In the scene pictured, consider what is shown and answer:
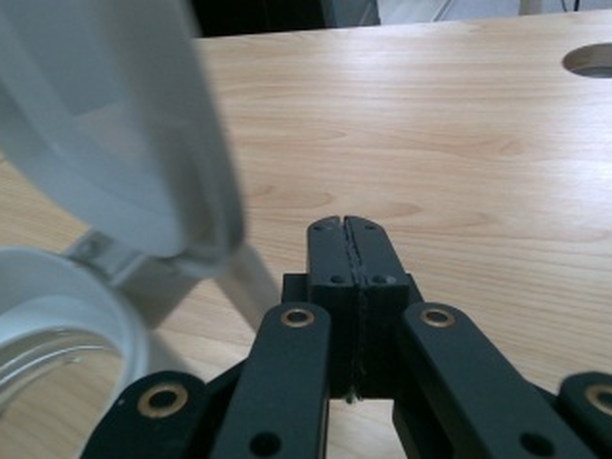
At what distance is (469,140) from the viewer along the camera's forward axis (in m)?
0.24

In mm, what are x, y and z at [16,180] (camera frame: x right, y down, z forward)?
(-248, -42, 356)

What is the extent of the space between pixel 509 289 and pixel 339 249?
0.11m

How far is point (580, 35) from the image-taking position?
0.30 meters

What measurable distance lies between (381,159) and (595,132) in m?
0.12

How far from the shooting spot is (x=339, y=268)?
0.09 m

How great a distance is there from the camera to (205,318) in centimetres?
19.9

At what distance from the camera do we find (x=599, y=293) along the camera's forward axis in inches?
6.27

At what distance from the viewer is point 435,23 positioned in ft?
1.23

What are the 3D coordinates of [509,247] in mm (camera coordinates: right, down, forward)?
(91, 8, 185)

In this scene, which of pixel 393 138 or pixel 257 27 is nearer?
pixel 393 138

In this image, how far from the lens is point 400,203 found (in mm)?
221

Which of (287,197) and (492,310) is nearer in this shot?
(492,310)

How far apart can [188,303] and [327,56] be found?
27.1 centimetres

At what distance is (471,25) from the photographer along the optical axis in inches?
13.92

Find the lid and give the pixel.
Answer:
(96, 115)

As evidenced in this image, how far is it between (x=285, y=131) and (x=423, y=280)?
16.7 centimetres

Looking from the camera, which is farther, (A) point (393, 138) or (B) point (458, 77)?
(B) point (458, 77)
